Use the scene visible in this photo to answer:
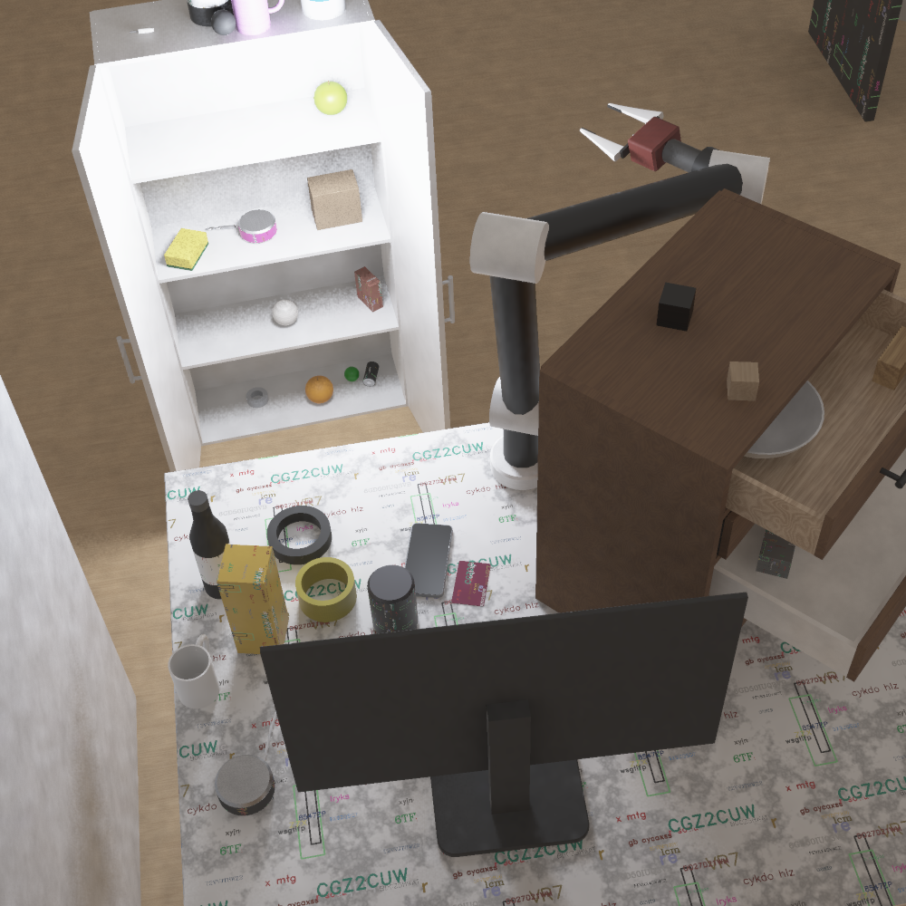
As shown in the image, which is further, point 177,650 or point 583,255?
point 583,255

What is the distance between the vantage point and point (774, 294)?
1871 mm

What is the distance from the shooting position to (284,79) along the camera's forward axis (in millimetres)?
2904

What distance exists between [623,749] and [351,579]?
53.7 cm

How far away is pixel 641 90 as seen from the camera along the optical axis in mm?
4345

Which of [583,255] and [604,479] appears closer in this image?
[604,479]

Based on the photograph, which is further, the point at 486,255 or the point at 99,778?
the point at 99,778

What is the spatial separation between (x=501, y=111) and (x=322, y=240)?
4.757 feet

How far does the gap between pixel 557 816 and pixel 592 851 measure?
0.223ft

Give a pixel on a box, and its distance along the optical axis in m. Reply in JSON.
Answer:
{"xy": [253, 597], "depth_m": 2.025}

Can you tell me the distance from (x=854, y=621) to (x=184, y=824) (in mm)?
1006

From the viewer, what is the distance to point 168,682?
9.748 feet

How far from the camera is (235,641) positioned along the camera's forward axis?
2.126m

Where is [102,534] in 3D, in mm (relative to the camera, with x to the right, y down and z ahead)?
(-845, 196, 3247)

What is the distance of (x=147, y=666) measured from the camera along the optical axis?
300.0 centimetres

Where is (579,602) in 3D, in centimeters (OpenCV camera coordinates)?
(19.9, 23.6, 211.6)

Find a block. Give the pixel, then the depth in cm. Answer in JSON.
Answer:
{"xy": [892, 361], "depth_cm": 185.8}

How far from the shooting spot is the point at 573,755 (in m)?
1.893

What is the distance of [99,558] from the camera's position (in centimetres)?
320.0
